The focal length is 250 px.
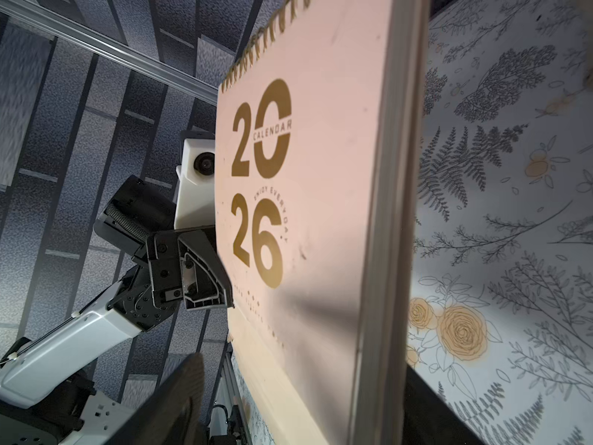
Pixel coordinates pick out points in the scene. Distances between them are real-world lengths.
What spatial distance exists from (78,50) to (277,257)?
2.755 feet

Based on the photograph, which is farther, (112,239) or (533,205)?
(112,239)

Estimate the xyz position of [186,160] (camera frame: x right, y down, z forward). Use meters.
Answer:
(-0.091, -0.048, 0.202)

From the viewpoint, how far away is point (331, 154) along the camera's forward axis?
0.066m

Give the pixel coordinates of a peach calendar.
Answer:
[314,230]

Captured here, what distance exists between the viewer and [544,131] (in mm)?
191

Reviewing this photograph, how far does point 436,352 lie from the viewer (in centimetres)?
22.3

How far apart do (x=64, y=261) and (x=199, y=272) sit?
0.658 m

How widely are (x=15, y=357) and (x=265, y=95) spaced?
43.0cm

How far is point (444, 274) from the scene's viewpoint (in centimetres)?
23.2

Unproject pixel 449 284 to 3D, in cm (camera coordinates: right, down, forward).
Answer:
(13.6, 5.2, 22.6)

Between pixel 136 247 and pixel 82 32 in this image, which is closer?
pixel 136 247

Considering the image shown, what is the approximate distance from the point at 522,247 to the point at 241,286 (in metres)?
0.201

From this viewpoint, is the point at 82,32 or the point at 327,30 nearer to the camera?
the point at 327,30

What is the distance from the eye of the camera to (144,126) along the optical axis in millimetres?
676

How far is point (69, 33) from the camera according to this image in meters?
0.575

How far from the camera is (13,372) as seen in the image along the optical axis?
28.1 centimetres

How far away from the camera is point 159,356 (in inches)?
29.42
